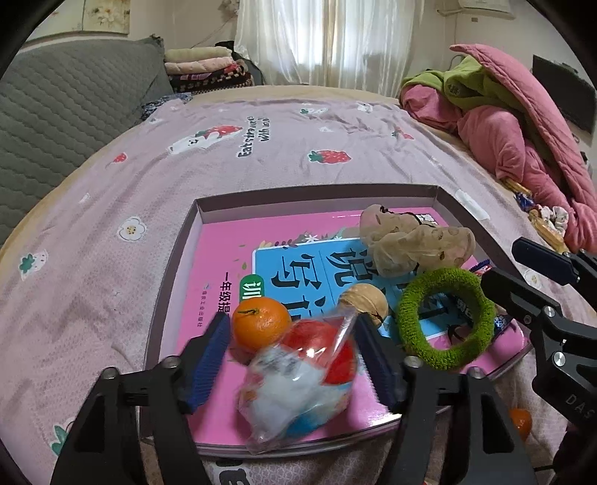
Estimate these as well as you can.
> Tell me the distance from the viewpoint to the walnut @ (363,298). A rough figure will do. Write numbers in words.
fourteen centimetres
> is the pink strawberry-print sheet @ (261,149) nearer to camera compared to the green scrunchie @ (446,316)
nope
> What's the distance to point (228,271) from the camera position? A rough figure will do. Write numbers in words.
nineteen centimetres
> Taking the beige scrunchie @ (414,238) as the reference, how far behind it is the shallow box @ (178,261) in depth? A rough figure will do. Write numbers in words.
three centimetres
